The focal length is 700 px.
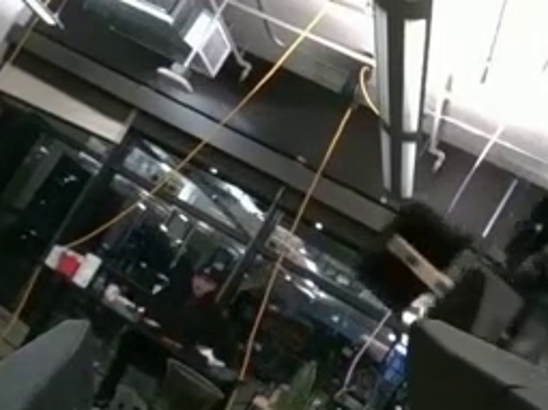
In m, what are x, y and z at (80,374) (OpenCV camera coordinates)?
(-0.027, 0.023, 0.093)

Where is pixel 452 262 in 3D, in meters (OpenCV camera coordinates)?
(0.092, 0.031, 0.377)

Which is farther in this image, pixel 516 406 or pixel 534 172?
pixel 534 172

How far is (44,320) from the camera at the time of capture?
4.911m

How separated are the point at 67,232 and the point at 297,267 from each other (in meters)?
1.779

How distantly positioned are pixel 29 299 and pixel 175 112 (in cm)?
185.9

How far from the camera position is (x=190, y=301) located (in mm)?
4892

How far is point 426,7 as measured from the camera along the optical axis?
2355 millimetres

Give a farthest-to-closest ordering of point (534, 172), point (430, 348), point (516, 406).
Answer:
point (534, 172)
point (430, 348)
point (516, 406)

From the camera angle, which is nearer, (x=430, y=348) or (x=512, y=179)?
(x=430, y=348)

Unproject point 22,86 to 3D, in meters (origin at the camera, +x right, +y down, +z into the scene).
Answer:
(-2.129, -0.999, 5.710)

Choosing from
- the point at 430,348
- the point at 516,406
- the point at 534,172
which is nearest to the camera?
the point at 516,406

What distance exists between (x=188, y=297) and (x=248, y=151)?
1259 millimetres

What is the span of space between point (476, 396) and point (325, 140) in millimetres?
5381

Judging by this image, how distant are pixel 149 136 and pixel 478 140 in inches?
96.54

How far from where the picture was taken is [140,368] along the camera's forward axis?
4599 millimetres

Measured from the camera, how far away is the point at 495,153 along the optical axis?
16.890ft

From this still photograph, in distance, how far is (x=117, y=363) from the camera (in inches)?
180.51

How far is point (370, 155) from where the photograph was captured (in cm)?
536.6

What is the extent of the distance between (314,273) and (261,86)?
5.154 feet

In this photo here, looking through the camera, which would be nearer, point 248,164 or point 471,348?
point 471,348

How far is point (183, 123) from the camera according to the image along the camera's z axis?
217.69 inches

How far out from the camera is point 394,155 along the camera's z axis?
12.484ft
